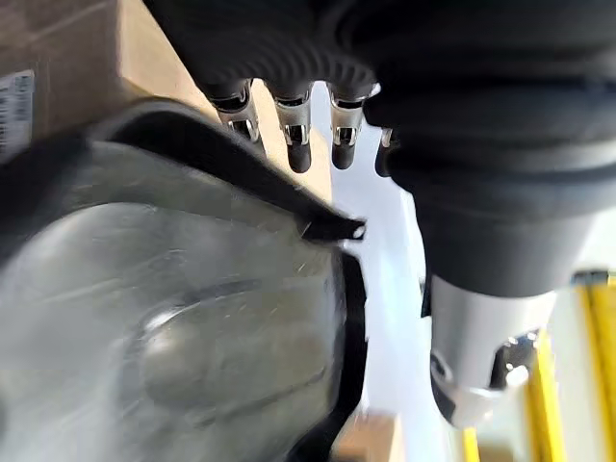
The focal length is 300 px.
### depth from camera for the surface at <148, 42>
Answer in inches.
5.0 in

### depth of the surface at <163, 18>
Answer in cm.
6.8 cm

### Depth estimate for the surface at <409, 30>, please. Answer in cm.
4.9 cm

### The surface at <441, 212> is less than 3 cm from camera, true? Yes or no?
No

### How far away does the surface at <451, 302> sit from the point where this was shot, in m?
0.072 m

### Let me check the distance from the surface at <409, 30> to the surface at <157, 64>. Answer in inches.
4.9 in

